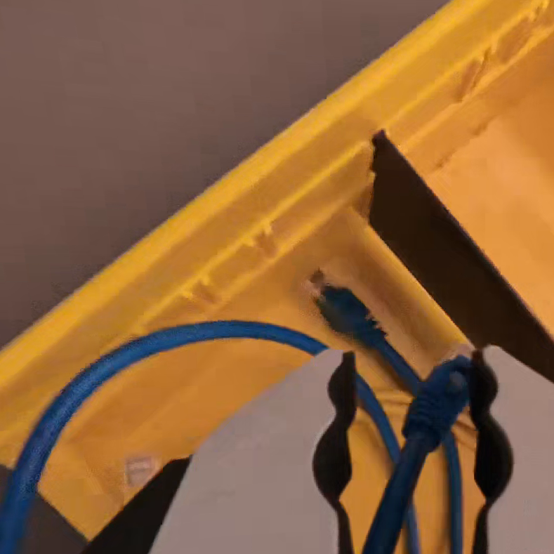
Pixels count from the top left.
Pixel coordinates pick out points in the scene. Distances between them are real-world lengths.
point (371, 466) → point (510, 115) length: 17 centimeters.
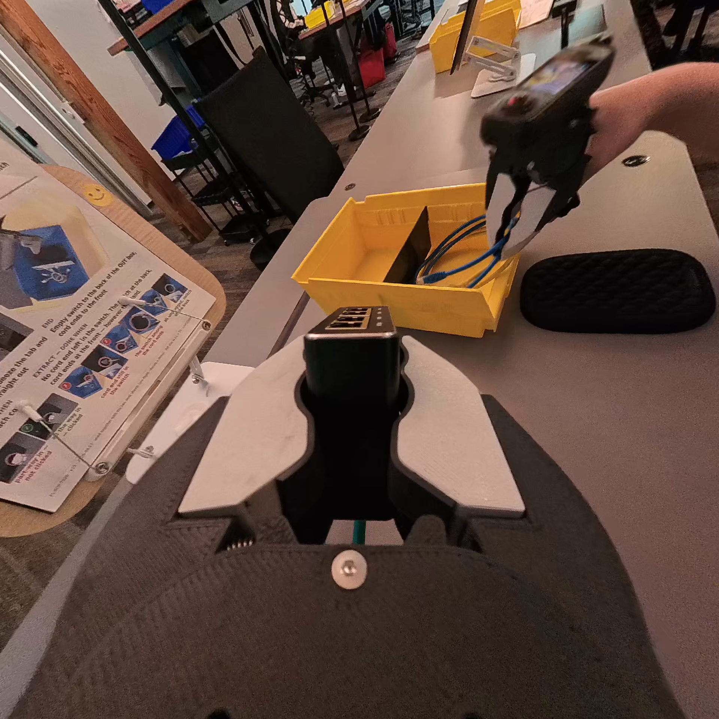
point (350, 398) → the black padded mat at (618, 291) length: 42 centimeters.
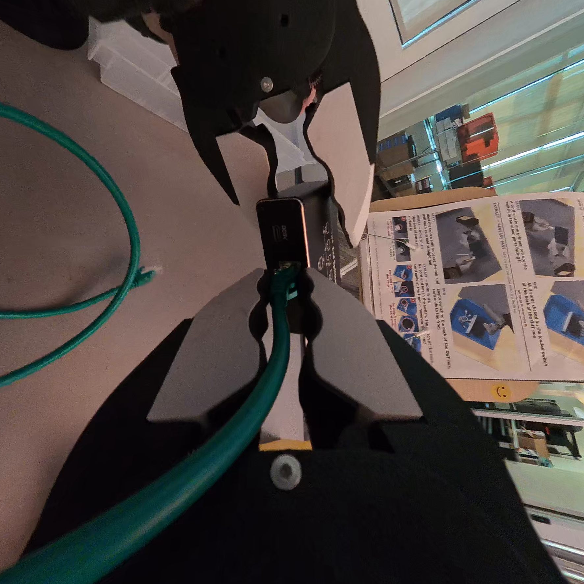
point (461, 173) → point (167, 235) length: 465 centimeters.
